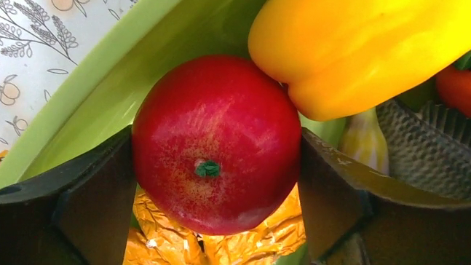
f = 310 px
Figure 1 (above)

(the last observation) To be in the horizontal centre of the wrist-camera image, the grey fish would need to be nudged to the left.
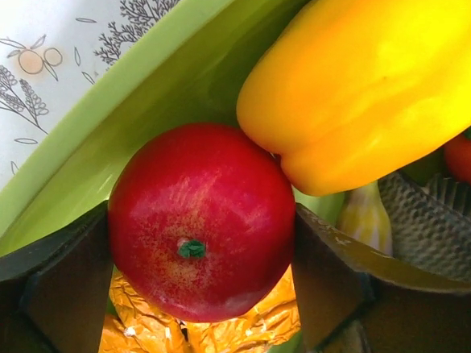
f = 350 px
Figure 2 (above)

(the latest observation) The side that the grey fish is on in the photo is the right.
